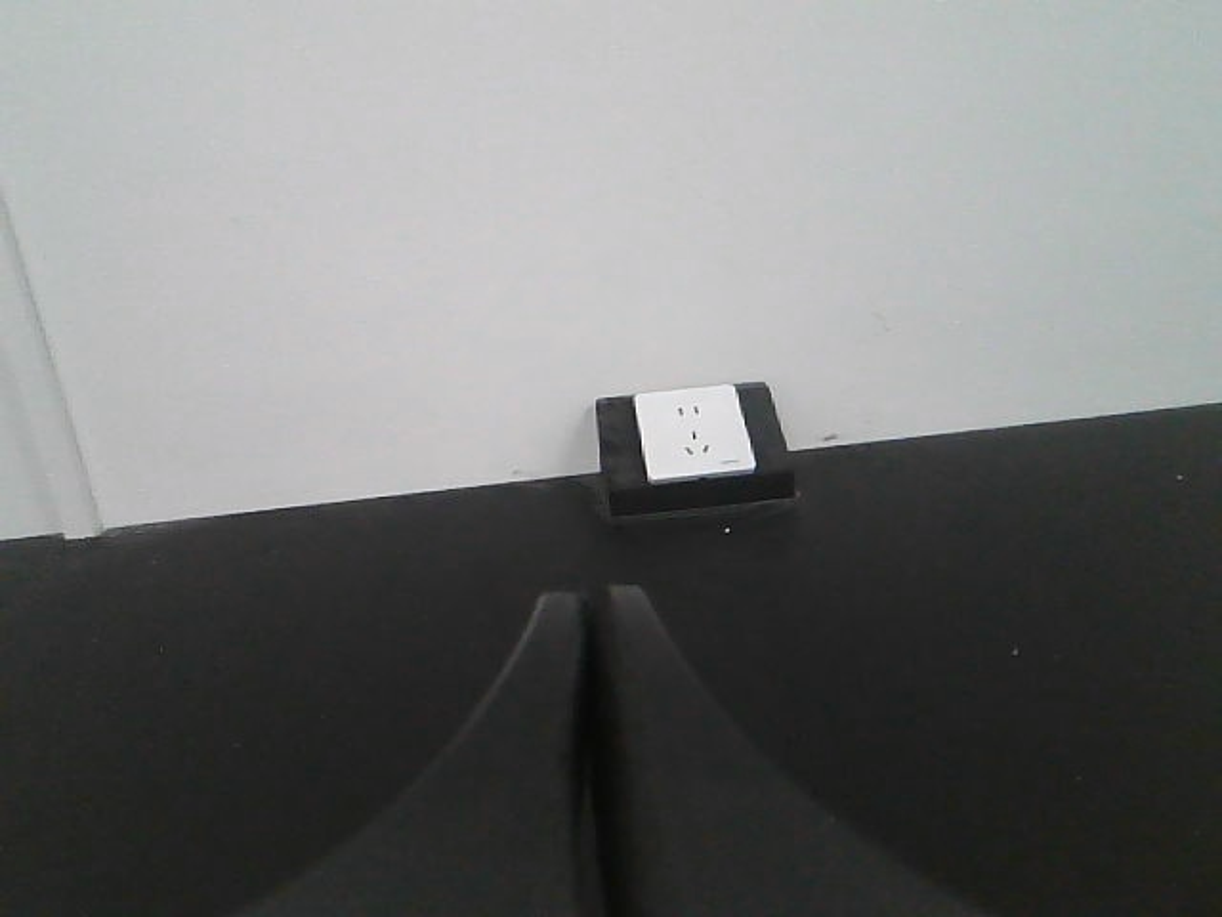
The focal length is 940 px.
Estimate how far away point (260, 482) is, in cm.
79.4
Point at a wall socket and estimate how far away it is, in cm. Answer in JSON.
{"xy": [694, 428], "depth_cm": 76.2}
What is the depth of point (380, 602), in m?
0.645
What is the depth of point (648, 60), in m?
0.699
